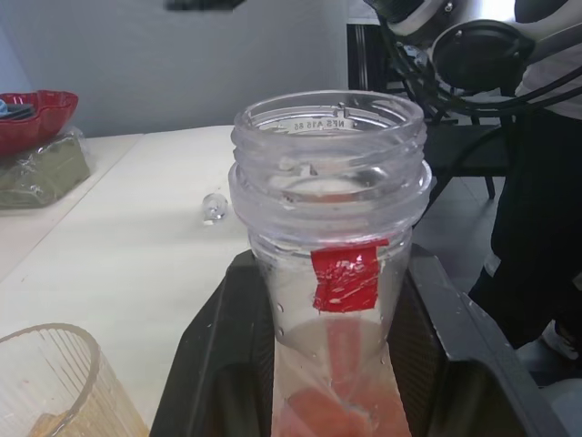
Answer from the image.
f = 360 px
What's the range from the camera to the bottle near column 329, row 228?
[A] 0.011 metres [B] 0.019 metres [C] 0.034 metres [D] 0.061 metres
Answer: [D]
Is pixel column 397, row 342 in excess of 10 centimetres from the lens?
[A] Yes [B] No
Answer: [B]
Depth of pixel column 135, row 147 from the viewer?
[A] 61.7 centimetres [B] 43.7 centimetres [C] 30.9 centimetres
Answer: [A]
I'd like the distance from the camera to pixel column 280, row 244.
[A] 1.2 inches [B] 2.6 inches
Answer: [B]
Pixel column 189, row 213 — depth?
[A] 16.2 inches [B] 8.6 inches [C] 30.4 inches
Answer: [A]
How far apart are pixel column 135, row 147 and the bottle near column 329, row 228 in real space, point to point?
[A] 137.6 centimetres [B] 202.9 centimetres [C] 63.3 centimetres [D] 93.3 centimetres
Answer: [C]
